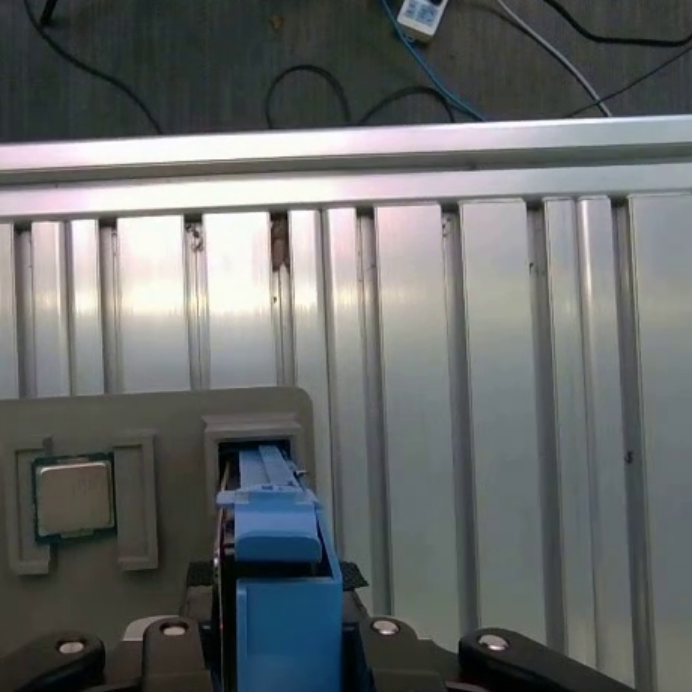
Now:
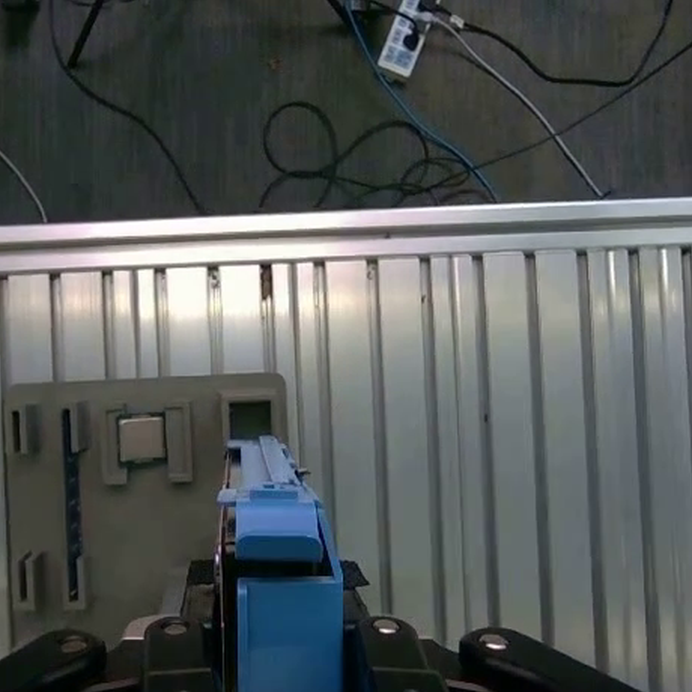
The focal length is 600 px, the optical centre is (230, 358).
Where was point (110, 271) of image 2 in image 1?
[28, 223]
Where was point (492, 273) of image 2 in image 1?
[644, 226]
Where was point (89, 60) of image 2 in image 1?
[65, 18]
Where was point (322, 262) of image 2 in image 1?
[370, 208]
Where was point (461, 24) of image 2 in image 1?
out of view
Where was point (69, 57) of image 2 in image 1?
[42, 13]
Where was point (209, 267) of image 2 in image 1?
[188, 216]
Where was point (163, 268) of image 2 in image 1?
[113, 218]
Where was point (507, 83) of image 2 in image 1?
[546, 43]
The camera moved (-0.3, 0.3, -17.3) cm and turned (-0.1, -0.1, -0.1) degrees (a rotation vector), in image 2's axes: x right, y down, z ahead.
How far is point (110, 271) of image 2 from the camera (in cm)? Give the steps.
In image 1: (28, 223)
Lens distortion: small
Corrected for the turn = (28, 223) rotated by (0.1, 0.1, 0.1) degrees = (29, 222)
Disparity in x = 29 - 110 = -81 px
Pixels from centre = 29 - 230 = -201 px
Depth = (focal length * move right - pixels from centre * move ahead) / disparity = (600 * (-0.3) - (-201) * (-17.3)) / (-81) = (-180 - 3477.3) / (-81) = -3657.3 / (-81) = 45.2 cm
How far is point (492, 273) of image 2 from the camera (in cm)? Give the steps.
In image 1: (644, 226)
Lens distortion: small
Corrected for the turn = (644, 226) rotated by (0.1, 0.1, 0.1) degrees = (646, 225)
Disparity in x = 646 - 492 = 154 px
Pixels from centre = 646 - 230 = 416 px
Depth = (focal length * move right - pixels from centre * move ahead) / disparity = (600 * (-0.3) - 416 * (-17.3)) / 154 = (-180 - (-7196.8)) / 154 = 7016.8 / 154 = 45.6 cm
